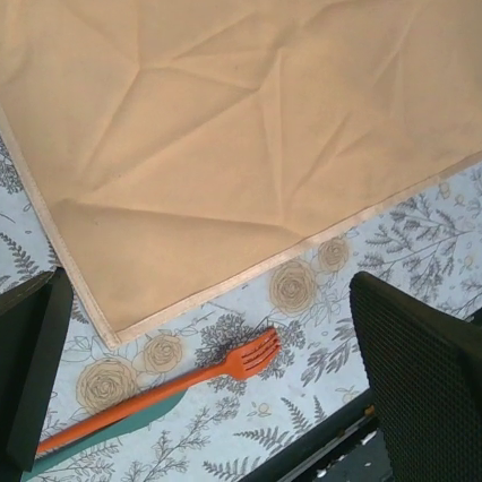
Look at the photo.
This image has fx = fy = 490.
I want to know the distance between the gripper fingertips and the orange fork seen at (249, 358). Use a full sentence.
Measured from the fingertips, the orange fork seen at (249, 358) is 20.4 centimetres away.

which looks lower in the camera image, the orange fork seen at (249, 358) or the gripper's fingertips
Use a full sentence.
In the camera image, the orange fork seen at (249, 358) appears lower than the gripper's fingertips.

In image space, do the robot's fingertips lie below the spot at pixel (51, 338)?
No.

